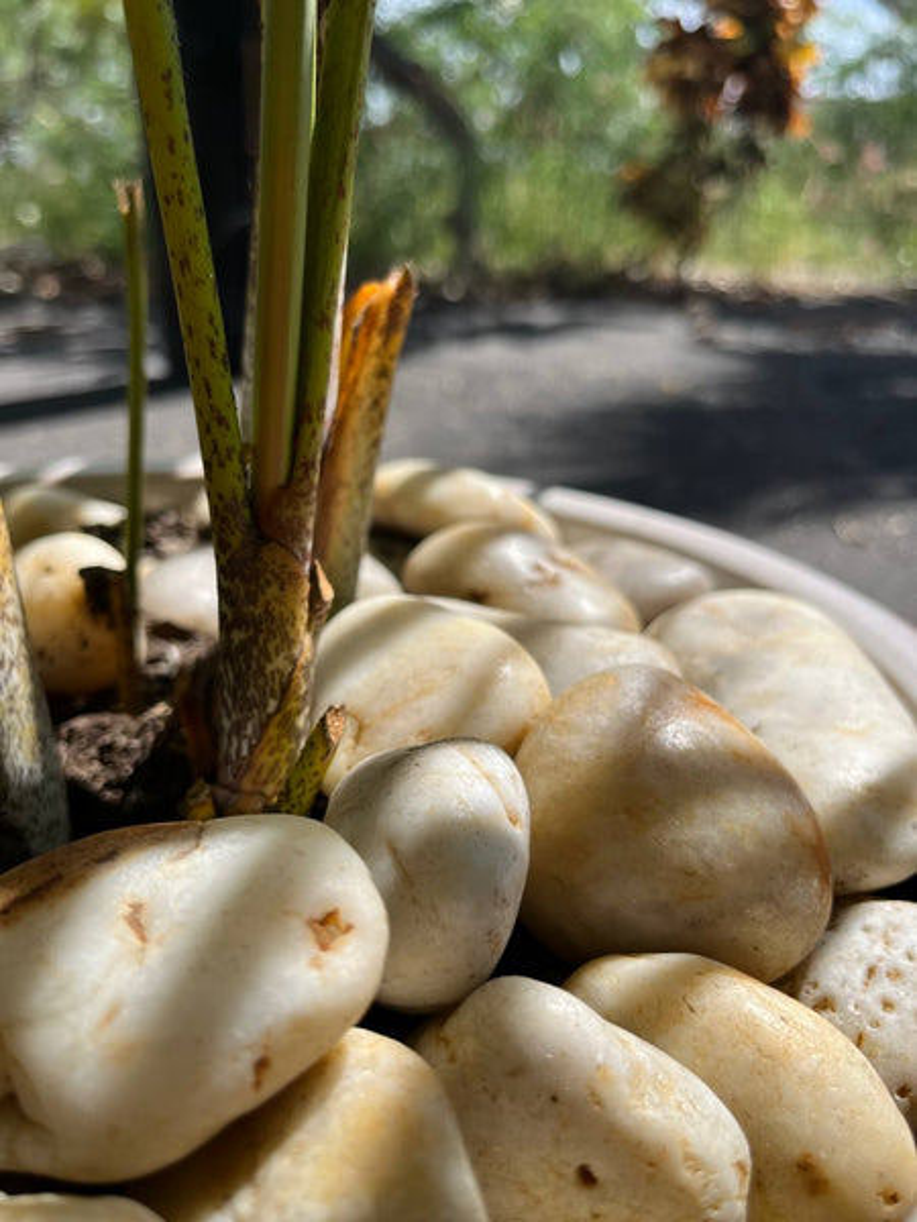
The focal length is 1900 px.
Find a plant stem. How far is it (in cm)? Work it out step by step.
Pixel: (135, 375)
Edges: (135, 180), (135, 624)
Size in the image = 624 - 180 = 444 px
Actual size ≈ 10.5 cm
Distance from the camera = focal length * actual size / size in the image = 1900 * 10.5 / 444 = 44.9 cm
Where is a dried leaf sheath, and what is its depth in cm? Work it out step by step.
Pixel: (357, 424)
Edges: (337, 607), (394, 273)
Size in the image = sqrt((394 - 337)^2 + (607 - 273)^2) = 339 px
Actual size ≈ 8.8 cm
Distance from the camera = focal length * actual size / size in the image = 1900 * 8.8 / 339 = 49.3 cm
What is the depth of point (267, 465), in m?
0.42
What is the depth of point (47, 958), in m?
0.35
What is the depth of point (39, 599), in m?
0.50
